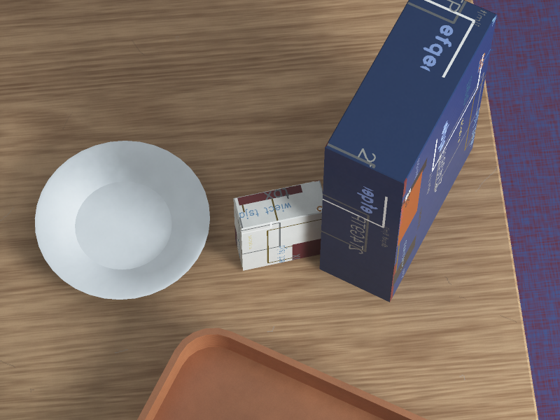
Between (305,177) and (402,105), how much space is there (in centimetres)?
23.4

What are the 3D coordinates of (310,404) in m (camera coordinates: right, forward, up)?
(0.024, 1.649, -0.152)

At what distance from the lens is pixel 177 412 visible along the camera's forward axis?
1646 mm

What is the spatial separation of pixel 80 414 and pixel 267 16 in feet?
1.271

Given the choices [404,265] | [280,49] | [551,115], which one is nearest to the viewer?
[404,265]

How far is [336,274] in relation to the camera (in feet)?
5.552

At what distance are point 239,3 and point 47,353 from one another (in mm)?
354

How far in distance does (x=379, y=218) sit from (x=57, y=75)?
1.178 feet

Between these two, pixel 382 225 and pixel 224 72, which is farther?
pixel 224 72

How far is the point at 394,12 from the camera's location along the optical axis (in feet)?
5.915

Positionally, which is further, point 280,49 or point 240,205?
point 280,49

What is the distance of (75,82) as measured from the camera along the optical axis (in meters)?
1.774

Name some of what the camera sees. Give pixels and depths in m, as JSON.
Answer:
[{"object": "plate", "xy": [122, 220], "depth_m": 1.716}]

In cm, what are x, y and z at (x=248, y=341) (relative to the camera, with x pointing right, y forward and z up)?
(-2.5, 164.3, -10.3)

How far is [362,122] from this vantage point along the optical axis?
1.511 m

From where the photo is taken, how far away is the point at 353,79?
1.775m

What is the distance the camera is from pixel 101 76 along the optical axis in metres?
1.776

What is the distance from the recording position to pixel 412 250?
1679mm
